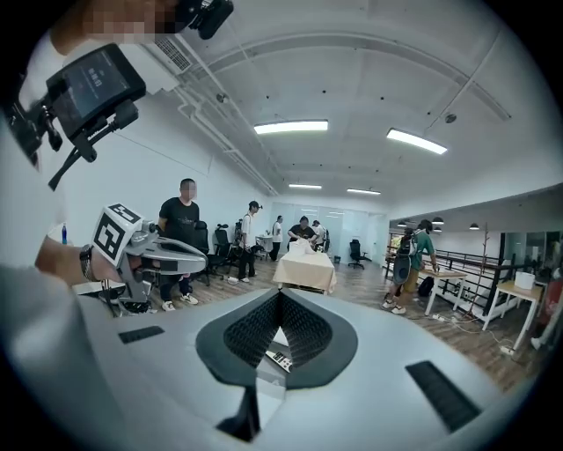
The estimated depth of the point at (374,126) from the camera is 2.14 meters.
From the point at (380,210) to the point at (215,147) it is 6.39 meters.
As for the point at (215,147) and the point at (250,188), the farther away is the point at (250,188).
The distance separating the point at (250,188) and the point at (369,260) is roughly 6.11 meters.
